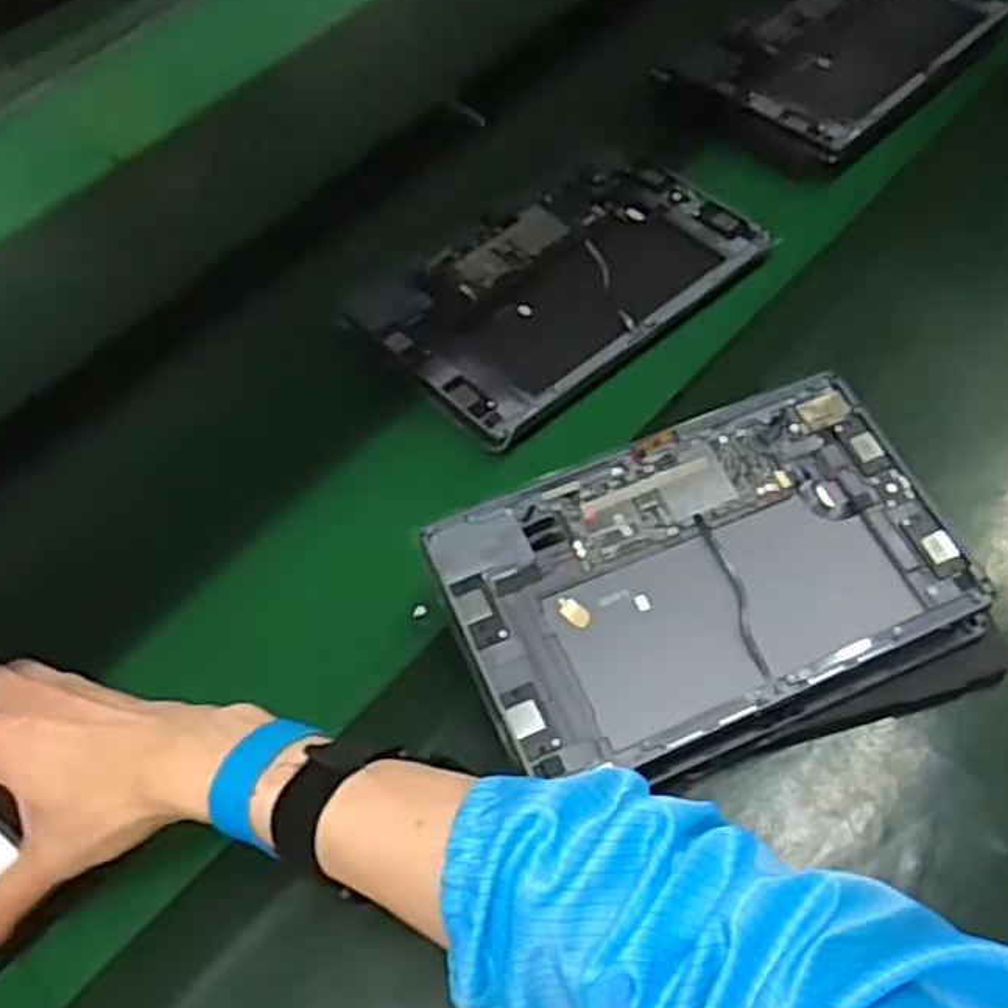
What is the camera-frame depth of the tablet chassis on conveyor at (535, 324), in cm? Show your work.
Edge pixels: (419, 385), (692, 185)
True size across the line of sight: about 23.2 cm
Size in pixels = sqrt((692 - 419)^2 + (385 - 185)^2) = 338 px
Focal length: about 960 px
Distance = focal length * true size / size in pixels = 960 * 23.2 / 338 = 65.9 cm
